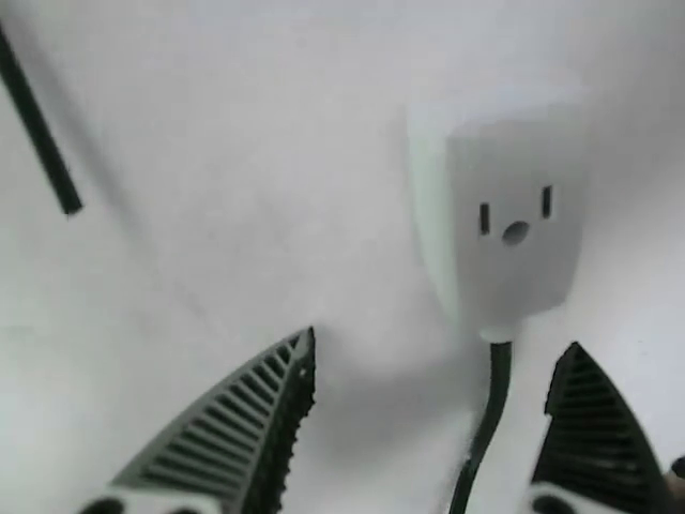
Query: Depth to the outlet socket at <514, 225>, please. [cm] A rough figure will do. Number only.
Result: 12
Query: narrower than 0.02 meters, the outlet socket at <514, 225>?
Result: No.
